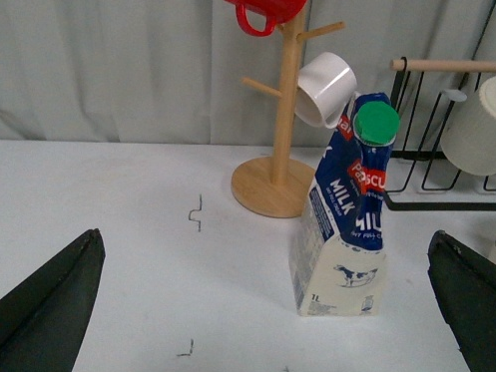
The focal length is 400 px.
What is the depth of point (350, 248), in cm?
30.7
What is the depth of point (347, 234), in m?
0.304
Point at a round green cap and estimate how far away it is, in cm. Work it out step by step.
Position in the image: (376, 124)
Edge pixels: (355, 117), (397, 128)
Size in pixels = sqrt((397 - 355)^2 + (128 - 117)^2) = 43 px
True size: about 3.0 cm
Depth = focal length * true size / size in pixels = 400 * 3.0 / 43 = 27.9 cm
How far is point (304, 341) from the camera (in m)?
0.355
